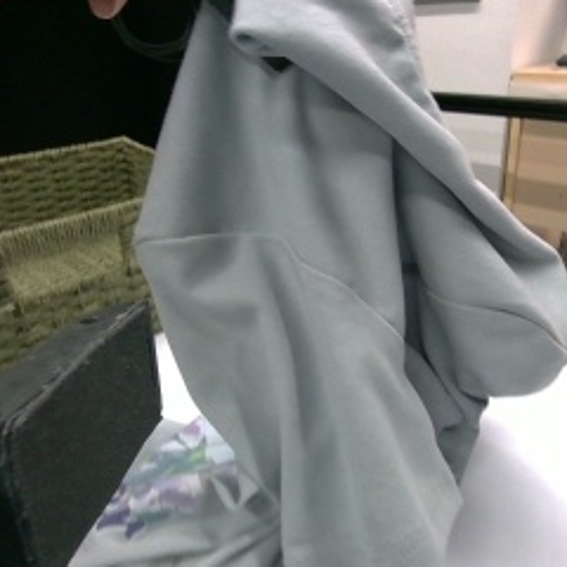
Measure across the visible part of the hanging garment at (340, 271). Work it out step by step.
Actual size ≈ 13.9 cm
Edges: (177, 359), (490, 192)
Size in the image = √((490 − 177)² + (359 − 192)²) = 355 px
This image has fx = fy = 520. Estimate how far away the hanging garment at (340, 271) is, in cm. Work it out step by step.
Depth = focal length × actual size ÷ size in the image = 520 × 13.9 ÷ 355 = 20.4 cm
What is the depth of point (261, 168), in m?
0.188
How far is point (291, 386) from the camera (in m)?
0.187
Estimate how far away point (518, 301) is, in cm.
20.0
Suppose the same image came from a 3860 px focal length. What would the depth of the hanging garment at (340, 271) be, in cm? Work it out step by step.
Depth = focal length × actual size ÷ size in the image = 3860 × 13.9 ÷ 355 = 151.1 cm
